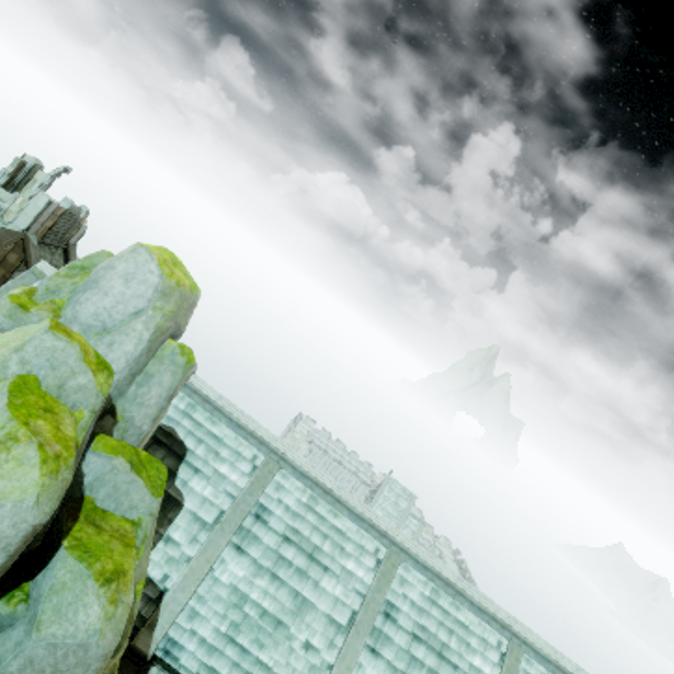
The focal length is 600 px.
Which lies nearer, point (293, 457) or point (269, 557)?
point (269, 557)

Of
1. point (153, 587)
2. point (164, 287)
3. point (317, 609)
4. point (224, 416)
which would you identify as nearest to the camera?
point (164, 287)

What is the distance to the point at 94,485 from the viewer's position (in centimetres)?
1299

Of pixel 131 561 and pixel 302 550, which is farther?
pixel 302 550

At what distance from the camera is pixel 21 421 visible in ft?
35.7

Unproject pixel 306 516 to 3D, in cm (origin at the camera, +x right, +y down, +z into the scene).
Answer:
(-104, 670, 2415)

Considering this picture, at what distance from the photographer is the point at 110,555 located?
39.6 feet

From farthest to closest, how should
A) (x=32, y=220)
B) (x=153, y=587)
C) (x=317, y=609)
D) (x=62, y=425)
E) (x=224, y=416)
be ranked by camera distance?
(x=32, y=220) > (x=224, y=416) > (x=317, y=609) > (x=153, y=587) > (x=62, y=425)

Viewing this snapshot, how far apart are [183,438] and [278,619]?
717 centimetres

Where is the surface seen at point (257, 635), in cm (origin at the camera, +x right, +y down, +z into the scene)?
(-248, 974, 2166)

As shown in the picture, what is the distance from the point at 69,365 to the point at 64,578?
3742 mm

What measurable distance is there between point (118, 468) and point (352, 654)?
13.3 m

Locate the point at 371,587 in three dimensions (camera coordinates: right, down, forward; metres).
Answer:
(1.43, 9.16, 23.64)

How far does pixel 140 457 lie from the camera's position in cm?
1363

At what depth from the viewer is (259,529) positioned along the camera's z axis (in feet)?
76.5

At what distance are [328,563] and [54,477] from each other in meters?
14.9

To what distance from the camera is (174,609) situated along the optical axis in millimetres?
20885

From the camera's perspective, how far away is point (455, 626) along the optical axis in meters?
24.2

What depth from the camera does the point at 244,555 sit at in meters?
22.7

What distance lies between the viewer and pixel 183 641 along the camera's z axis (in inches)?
817

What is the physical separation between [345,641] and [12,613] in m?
13.6

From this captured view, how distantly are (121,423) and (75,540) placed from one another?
3.24 metres

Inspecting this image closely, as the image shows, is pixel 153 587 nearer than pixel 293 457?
Yes
